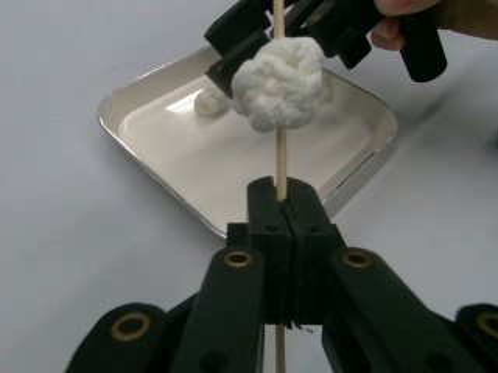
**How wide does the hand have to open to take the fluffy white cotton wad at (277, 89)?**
approximately 2.5 centimetres

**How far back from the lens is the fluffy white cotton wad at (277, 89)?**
approximately 9.0 centimetres

